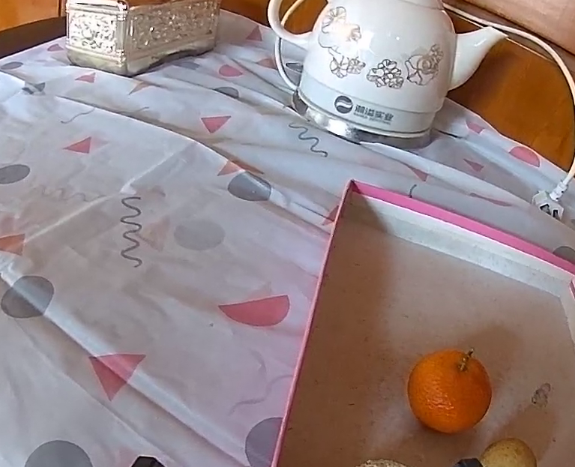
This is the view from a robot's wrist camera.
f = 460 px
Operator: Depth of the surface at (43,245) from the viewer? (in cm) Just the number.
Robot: 24.7
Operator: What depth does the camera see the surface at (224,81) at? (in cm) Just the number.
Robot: 50.1
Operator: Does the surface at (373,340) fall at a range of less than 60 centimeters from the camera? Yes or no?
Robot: Yes
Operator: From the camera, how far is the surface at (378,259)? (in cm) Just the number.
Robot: 28.8
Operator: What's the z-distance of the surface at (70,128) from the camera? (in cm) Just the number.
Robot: 37.0
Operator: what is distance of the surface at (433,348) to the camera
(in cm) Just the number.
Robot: 23.7
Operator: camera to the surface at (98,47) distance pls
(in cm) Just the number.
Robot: 47.7
